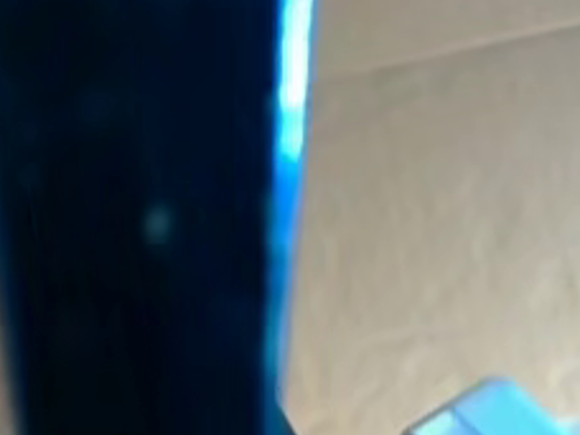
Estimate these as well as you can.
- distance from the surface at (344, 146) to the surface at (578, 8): 11in
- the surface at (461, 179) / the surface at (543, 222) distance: 4in
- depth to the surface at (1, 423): 22in
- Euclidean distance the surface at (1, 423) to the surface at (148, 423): 22in
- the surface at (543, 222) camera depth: 35in
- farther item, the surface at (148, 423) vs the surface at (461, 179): The surface at (461, 179)
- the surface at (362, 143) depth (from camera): 35in
